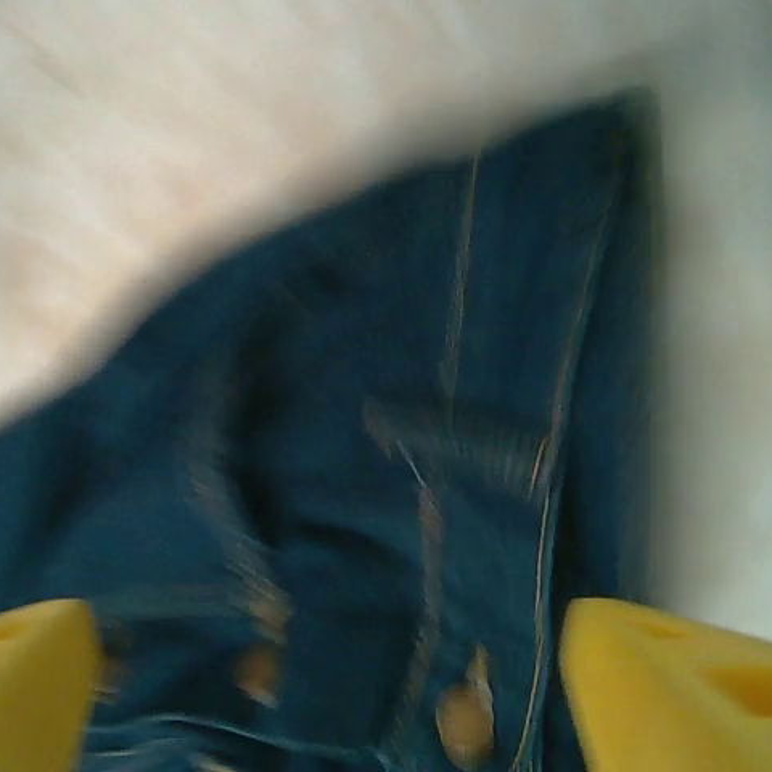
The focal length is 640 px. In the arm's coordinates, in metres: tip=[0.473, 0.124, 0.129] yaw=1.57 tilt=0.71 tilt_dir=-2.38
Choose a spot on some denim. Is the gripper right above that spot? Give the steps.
Denim: at (361, 457)
Going straight down, the gripper lands at: (501, 533)
Error right in the picture ≈ -0.046 m
Error up in the picture ≈ 0.019 m
Picture right, in the arm's axes = (cos(yaw), sin(yaw)) = (cos(1.57), sin(1.57)) = (0.001, 1.000)
Picture up, in the arm's axes = (-sin(yaw), cos(yaw)) = (-1.000, 0.001)
Move = error right × picture right + error up × picture up = -0.046 × (0.001, 1.000) + 0.019 × (-1.000, 0.001) = (-0.019, -0.046) m
Goal = tip + move = (0.473, 0.124) + (-0.019, -0.046) = (0.454, 0.078) m
Length of the move = √((-0.019)² + (-0.046)²) = 0.050 m
Lined up (within 0.02 m)? 0.050 ≥ 0.02, so no
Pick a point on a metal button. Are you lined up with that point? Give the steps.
Metal button: at (464, 716)
Going straight down, the gripper lands at: (501, 533)
Error right in the picture ≈ -0.010 m
Error up in the picture ≈ -0.050 m
Picture right, in the arm's axes = (cos(yaw), sin(yaw)) = (cos(1.57), sin(1.57)) = (0.001, 1.000)
Picture up, in the arm's axes = (-sin(yaw), cos(yaw)) = (-1.000, 0.001)
Move = error right × picture right + error up × picture up = -0.010 × (0.001, 1.000) + (-0.050) × (-1.000, 0.001) = (0.050, -0.010) m
Goal = tip + move = (0.473, 0.124) + (0.050, -0.010) = (0.523, 0.114) m
Length of the move = √(0.050² + (-0.010)²) = 0.051 m
Lined up (within 0.02 m)? 0.051 ≥ 0.02, so no
